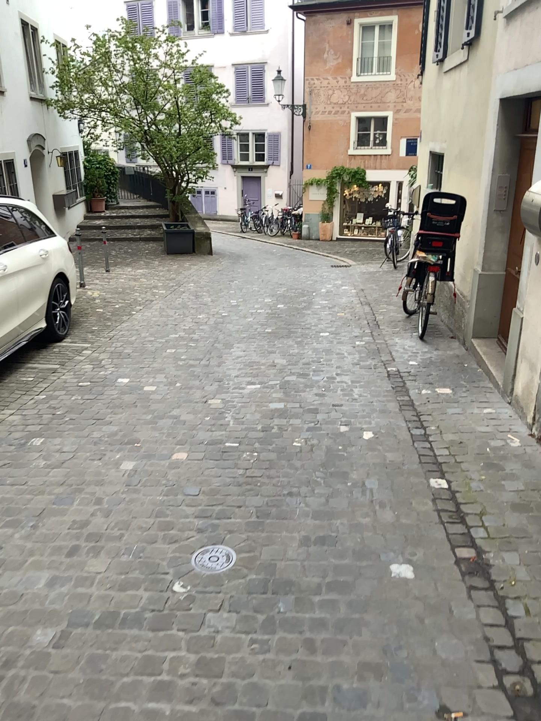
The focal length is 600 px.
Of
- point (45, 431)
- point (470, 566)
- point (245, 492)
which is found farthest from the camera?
point (45, 431)

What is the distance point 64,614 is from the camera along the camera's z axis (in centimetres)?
219

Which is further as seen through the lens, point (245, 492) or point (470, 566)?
point (245, 492)

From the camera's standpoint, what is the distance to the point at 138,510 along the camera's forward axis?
2.89 m

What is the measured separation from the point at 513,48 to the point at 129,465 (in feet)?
12.8

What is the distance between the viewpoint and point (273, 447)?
3.52 m

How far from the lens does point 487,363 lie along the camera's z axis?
15.8 feet

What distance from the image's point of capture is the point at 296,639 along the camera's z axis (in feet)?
6.68

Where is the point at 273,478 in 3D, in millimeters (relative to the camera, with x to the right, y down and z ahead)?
(21, 668, 3162)

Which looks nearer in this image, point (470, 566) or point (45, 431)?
point (470, 566)

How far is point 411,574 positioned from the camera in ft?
7.73

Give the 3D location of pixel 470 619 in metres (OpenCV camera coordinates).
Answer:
(0.71, 0.94, 2.10)

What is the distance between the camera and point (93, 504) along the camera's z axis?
9.66ft

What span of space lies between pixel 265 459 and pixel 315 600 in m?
1.21

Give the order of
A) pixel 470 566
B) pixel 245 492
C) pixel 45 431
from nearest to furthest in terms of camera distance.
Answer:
pixel 470 566, pixel 245 492, pixel 45 431

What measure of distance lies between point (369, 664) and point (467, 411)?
2.37 metres

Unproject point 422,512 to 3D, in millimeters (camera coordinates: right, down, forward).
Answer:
(717, 749, 2799)

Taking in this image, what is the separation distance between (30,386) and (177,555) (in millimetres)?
2692

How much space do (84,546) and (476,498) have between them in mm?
1846

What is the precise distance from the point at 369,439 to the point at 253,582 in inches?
58.3

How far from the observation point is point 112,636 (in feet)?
6.80

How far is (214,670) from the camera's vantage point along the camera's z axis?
1914 millimetres
